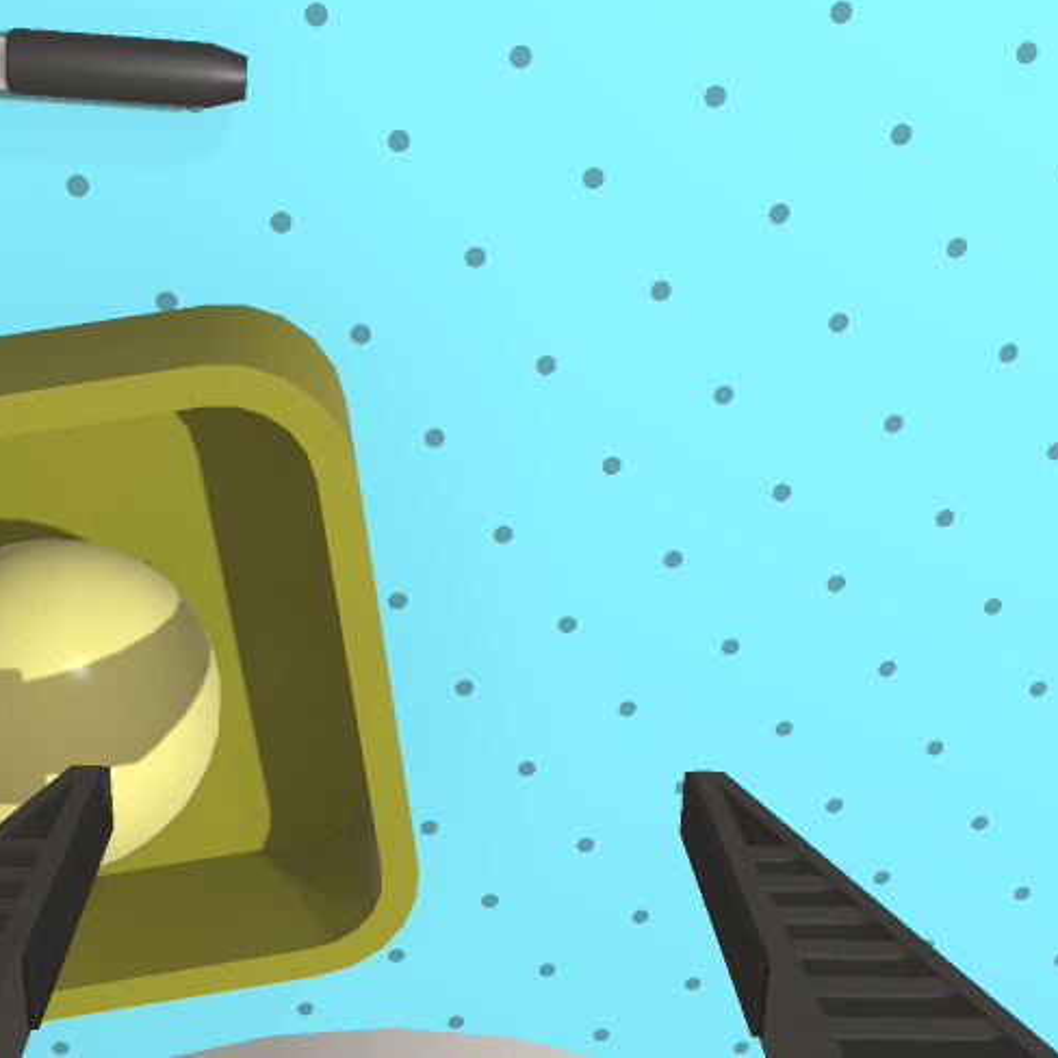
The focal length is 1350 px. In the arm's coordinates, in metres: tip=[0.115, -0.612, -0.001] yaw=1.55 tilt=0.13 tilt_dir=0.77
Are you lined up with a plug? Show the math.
Plug: pixel (89, 66)
Spot straight below the gripper: (355, 520)
Offset right in the image ≈ -0.040 m
Offset up in the image ≈ 0.070 m
Image right, in the arm's axes = (cos(yaw), sin(yaw)) = (cos(1.55), sin(1.55)) = (0.021, 1.000)
Image up, in the arm's axes = (-sin(yaw), cos(yaw)) = (-1.000, 0.021)
Move = offset right · image right + offset up · image up = -0.040 · (0.021, 1.000) + 0.070 · (-1.000, 0.021) = (-0.071, -0.039) m
Goal = tip + move = (0.115, -0.612) + (-0.071, -0.039) = (0.044, -0.651) m
Length of the move = √((-0.071)² + (-0.039)²) = 0.081 m
Lined up (within 0.02 m)? 0.081 ≥ 0.02, so no
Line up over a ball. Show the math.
Ball: pixel (48, 690)
Spot straight below the gripper: (355, 520)
Offset right in the image ≈ -0.049 m
Offset up in the image ≈ -0.018 m
Image right, in the arm's axes = (cos(yaw), sin(yaw)) = (cos(1.55), sin(1.55)) = (0.021, 1.000)
Image up, in the arm's axes = (-sin(yaw), cos(yaw)) = (-1.000, 0.021)
Move = offset right · image right + offset up · image up = -0.049 · (0.021, 1.000) + (-0.018) · (-1.000, 0.021) = (0.017, -0.049) m
Goal = tip + move = (0.115, -0.612) + (0.017, -0.049) = (0.132, -0.661) m
Length of the move = √(0.017² + (-0.049)²) = 0.052 m
Lined up already (within 0.02 m)? 0.052 ≥ 0.02, so no
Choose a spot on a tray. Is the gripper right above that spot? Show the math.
Tray: pixel (144, 491)
Spot straight below the gripper: (355, 520)
Offset right in the image ≈ -0.037 m
Offset up in the image ≈ -0.007 m (measured in the arm's xy plane; from this camera angle, the point appears above the landing spot)
Image right, in the arm's axes = (cos(yaw), sin(yaw)) = (cos(1.55), sin(1.55)) = (0.021, 1.000)
Image up, in the arm's axes = (-sin(yaw), cos(yaw)) = (-1.000, 0.021)
Move = offset right · image right + offset up · image up = -0.037 · (0.021, 1.000) + (-0.007) · (-1.000, 0.021) = (0.006, -0.037) m
Goal = tip + move = (0.115, -0.612) + (0.006, -0.037) = (0.121, -0.649) m
Length of the move = √(0.006² + (-0.037)²) = 0.037 m
Lined up (within 0.02 m)? 0.037 ≥ 0.02, so no
